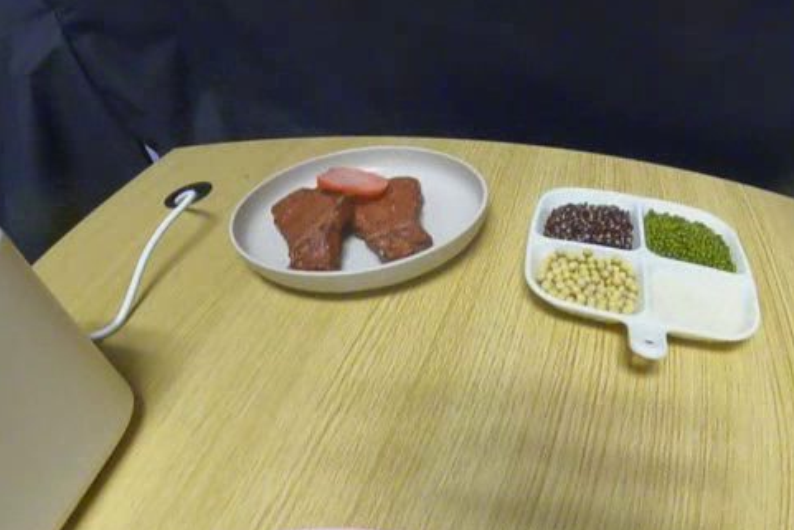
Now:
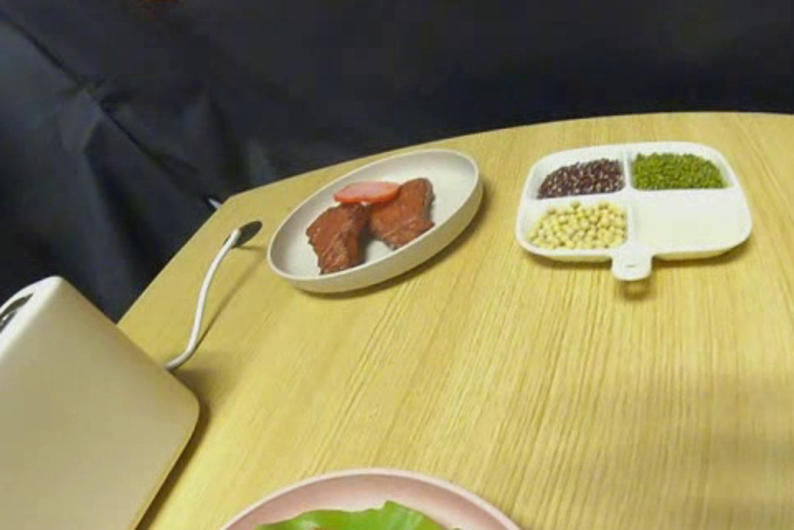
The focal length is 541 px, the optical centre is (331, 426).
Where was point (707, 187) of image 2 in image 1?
[719, 267]
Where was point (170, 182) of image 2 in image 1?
[110, 121]
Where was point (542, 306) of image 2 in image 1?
[544, 358]
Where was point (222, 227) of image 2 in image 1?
[163, 181]
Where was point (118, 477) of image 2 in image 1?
[43, 485]
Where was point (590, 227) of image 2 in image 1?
[600, 282]
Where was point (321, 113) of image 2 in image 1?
[297, 80]
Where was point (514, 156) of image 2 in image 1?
[511, 176]
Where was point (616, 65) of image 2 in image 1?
[634, 108]
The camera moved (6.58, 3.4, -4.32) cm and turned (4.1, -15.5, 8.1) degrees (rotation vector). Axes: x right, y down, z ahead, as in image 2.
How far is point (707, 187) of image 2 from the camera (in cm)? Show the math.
Same point in image 1: (719, 267)
Lens distortion: too large to triangulate
Depth by eye ≈ 26.6 cm
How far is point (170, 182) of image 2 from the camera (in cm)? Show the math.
Same point in image 1: (110, 121)
Lens distortion: too large to triangulate
Depth by eye ≈ 96.9 cm
